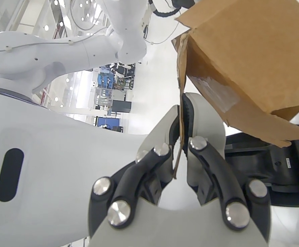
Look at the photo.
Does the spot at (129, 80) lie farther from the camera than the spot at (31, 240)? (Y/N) Y
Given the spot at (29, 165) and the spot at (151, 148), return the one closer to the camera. the spot at (151, 148)
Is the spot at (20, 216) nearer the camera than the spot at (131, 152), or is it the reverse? the spot at (20, 216)
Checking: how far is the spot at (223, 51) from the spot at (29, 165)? 0.304 meters
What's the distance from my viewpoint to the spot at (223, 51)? 0.094 meters
